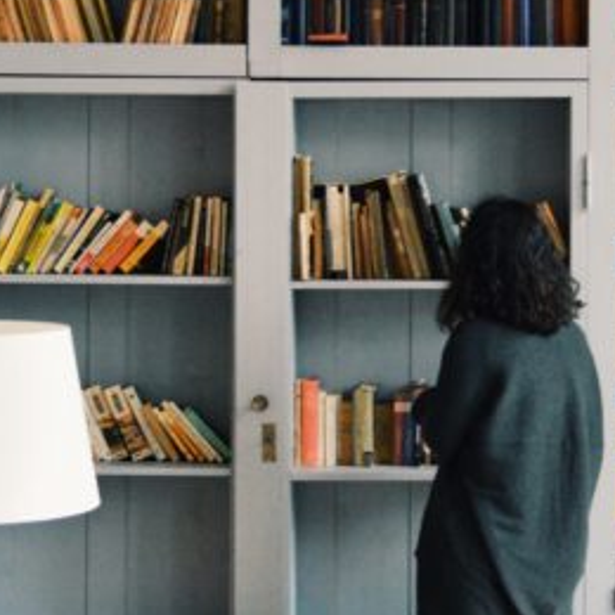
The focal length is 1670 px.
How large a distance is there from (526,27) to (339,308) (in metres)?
0.92

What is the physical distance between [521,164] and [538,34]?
1.36 ft

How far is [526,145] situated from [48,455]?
7.70ft

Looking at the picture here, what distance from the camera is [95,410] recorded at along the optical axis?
14.4 feet

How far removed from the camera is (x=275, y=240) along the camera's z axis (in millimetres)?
4216

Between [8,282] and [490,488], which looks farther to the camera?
[8,282]

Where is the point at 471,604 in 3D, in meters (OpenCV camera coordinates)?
(0.33, 0.60, 3.40)

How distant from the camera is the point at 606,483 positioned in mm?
4162

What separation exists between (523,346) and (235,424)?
1.07m

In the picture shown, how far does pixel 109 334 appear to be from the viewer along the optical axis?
181 inches

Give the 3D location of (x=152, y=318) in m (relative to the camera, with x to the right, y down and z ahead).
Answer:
(-0.42, 0.03, 4.59)

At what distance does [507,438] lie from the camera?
3361 mm

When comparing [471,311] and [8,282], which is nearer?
[471,311]

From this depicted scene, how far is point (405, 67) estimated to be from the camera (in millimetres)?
4187

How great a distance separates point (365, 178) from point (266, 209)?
1.40ft

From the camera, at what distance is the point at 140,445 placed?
4.38m

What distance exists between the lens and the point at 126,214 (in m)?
4.38

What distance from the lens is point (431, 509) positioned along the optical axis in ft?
11.5

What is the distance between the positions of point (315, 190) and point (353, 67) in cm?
37

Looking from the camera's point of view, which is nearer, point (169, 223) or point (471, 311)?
point (471, 311)

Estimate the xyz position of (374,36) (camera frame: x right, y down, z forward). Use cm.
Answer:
(17, -69, 423)
